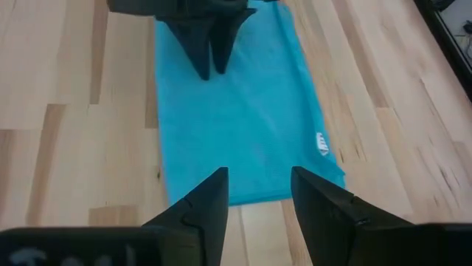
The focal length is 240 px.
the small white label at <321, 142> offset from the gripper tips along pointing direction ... 17.3 centimeters
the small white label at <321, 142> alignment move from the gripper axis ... 9.4 centimeters to the right / 5.6 centimeters down
